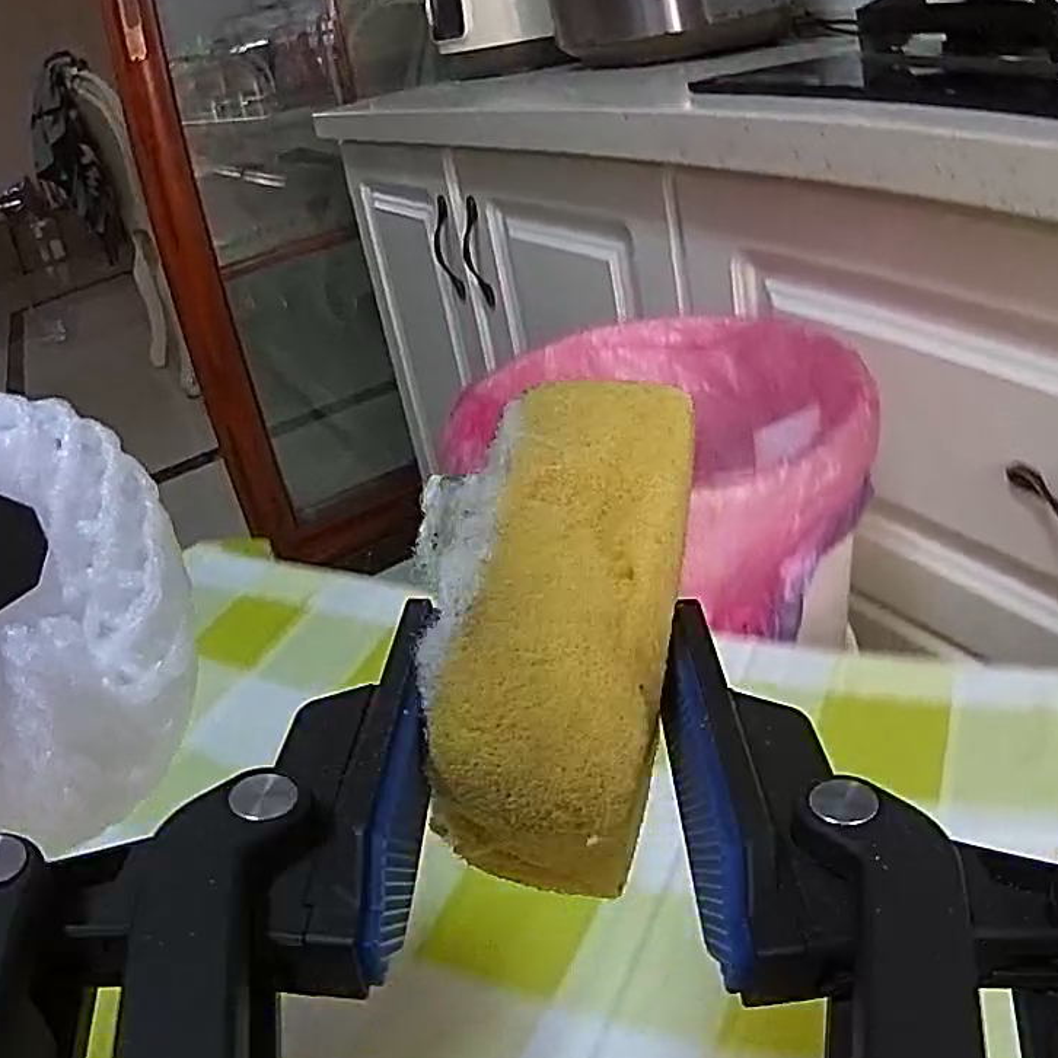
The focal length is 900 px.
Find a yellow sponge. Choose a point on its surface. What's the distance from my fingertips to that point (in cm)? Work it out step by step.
Where the fingertips would meet: pixel (557, 659), depth ≈ 12.9 cm
Yellow sponge: pixel (555, 555), depth ≈ 10.4 cm
Forward = object depth − fingertip depth = 10.4 − 12.9 = -2.5 cm
Right of the fingertips ≈ 0.0 cm
Down from the fingertips ≈ -2.0 cm
Straight-line distance = √(forward² + right² + down²) = √((-2.5)² + 0.0² + (-2.0)²) = 3.2 cm
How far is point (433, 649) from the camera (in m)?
0.103
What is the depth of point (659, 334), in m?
0.607
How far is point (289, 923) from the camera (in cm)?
6.5
